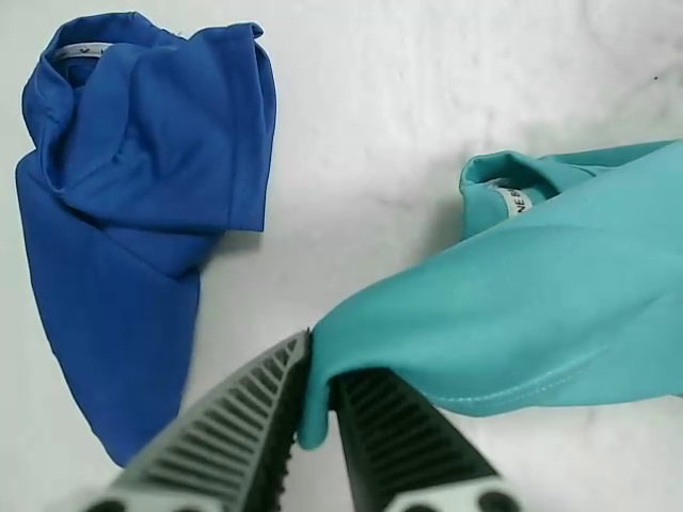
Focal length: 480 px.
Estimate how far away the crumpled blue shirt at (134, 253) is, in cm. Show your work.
Actual span ~ 23.1 cm
Edge pixels: (114, 459), (157, 26)
Span in pixels = sqrt((157 - 114)**2 + (459 - 26)**2) = 435 px
Distance from the camera = focal length * actual span / span in pixels = 480 * 23.1 / 435 = 25.5 cm
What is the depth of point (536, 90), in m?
0.214
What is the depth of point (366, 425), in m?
0.097
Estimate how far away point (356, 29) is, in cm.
24.5
